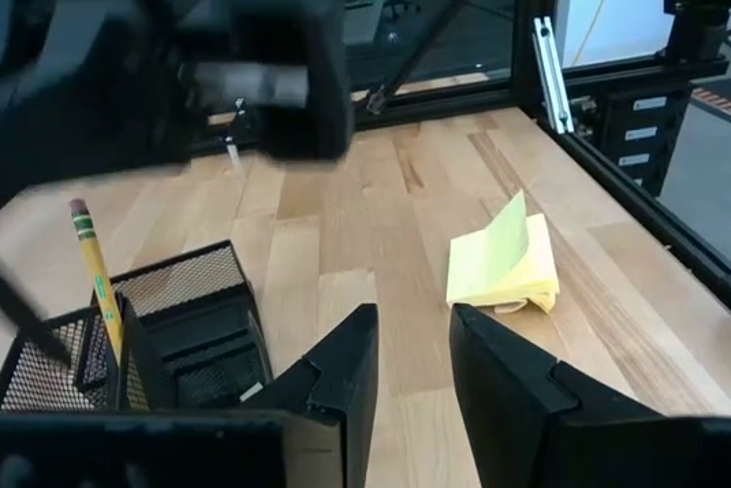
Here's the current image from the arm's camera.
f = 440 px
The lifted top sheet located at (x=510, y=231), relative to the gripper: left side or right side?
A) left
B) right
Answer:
B) right
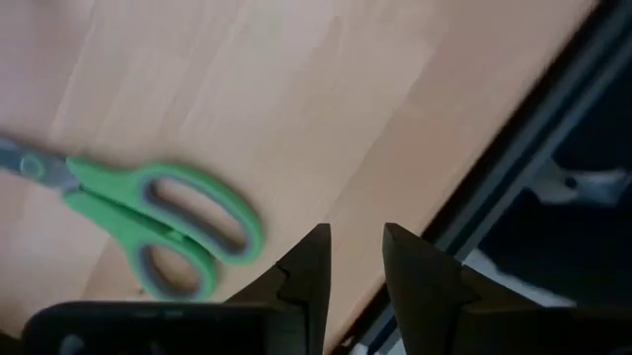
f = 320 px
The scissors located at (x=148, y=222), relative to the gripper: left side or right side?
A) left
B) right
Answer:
A) left
